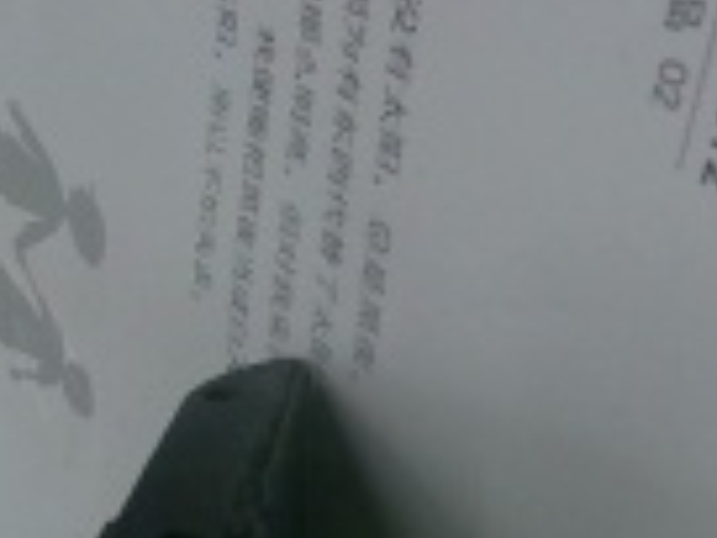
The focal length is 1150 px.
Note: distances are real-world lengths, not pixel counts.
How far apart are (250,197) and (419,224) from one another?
26mm

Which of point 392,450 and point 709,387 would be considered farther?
point 392,450

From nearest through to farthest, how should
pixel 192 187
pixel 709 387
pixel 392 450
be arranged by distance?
pixel 709 387, pixel 392 450, pixel 192 187

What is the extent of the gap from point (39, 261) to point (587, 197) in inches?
4.10

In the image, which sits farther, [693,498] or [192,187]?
[192,187]

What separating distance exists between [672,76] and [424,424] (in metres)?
0.036

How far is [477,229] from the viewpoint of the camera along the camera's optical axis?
8.9 centimetres

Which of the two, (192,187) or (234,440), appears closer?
(234,440)

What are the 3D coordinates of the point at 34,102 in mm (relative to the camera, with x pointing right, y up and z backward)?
(-43, 22, -160)

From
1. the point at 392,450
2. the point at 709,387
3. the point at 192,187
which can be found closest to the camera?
the point at 709,387

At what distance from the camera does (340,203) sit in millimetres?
100

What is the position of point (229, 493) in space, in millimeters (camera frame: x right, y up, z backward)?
(-9, -16, -83)

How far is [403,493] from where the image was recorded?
9.7cm

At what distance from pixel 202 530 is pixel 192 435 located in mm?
16

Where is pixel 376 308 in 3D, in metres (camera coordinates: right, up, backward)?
(0.002, -0.004, -0.098)

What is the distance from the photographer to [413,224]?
9.4 cm

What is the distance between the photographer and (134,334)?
14.4 cm

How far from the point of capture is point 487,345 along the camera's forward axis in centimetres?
9.0

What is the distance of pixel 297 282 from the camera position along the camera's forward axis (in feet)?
0.355

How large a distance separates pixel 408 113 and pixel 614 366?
0.027 metres

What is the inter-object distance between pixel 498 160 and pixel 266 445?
1.13 inches

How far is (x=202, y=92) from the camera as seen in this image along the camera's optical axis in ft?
0.390

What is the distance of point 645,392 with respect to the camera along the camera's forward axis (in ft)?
0.260
